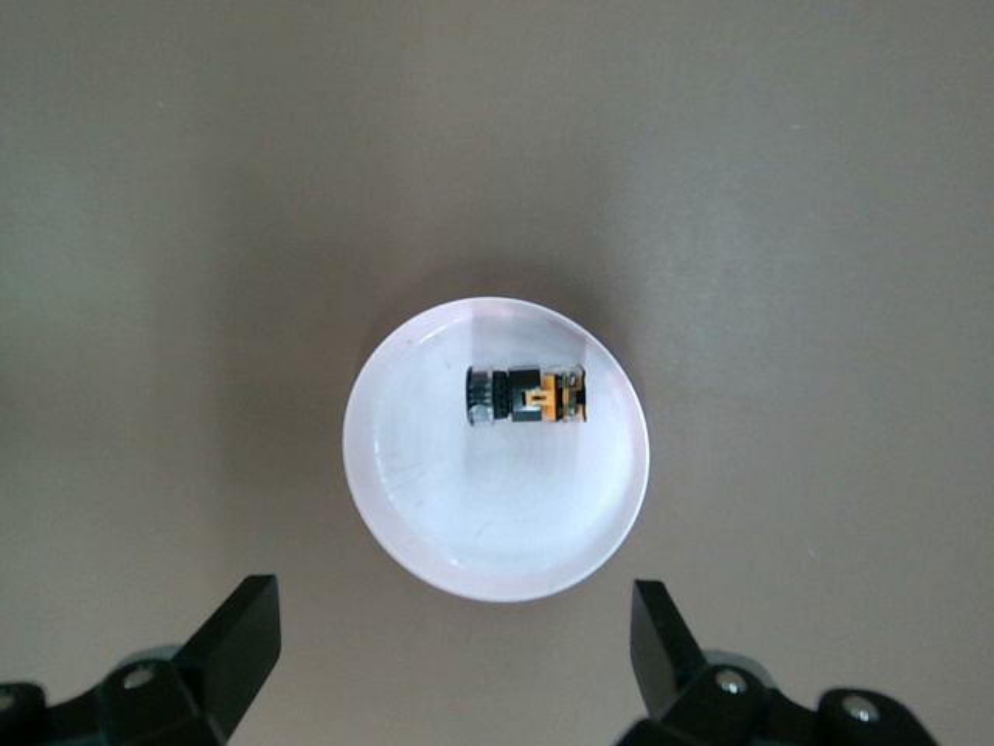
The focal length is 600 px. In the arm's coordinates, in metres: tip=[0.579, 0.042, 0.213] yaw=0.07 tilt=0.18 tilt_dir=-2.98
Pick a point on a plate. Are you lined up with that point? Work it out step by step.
Plate: at (502, 512)
Going straight down, the gripper lands at: (542, 428)
Offset right in the image ≈ -0.026 m
Offset up in the image ≈ -0.054 m
Image right, in the arm's axes = (cos(yaw), sin(yaw)) = (cos(0.07), sin(0.07)) = (0.998, 0.070)
Image up, in the arm's axes = (-sin(yaw), cos(yaw)) = (-0.070, 0.998)
Move = offset right × image right + offset up × image up = -0.026 × (0.998, 0.070) + (-0.054) × (-0.070, 0.998) = (-0.022, -0.056) m
Goal = tip + move = (0.579, 0.042) + (-0.022, -0.056) = (0.557, -0.014) m
Distance to move = √((-0.022)² + (-0.056)²) = 0.060 m
Lined up (within 0.02 m)? 0.060 ≥ 0.02, so no
